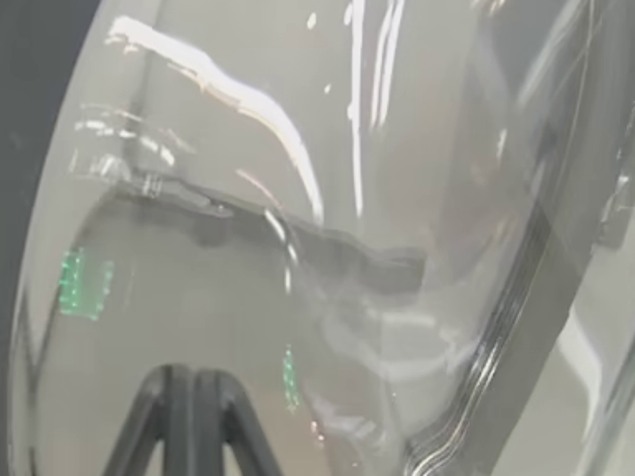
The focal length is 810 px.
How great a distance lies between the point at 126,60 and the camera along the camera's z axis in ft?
0.41

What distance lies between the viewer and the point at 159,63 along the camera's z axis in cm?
12.9

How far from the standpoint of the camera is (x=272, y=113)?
0.467ft

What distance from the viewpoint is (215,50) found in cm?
13.4

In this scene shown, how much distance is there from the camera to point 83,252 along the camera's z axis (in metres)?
0.13

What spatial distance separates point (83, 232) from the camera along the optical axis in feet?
0.42

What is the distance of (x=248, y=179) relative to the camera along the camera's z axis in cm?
14.2
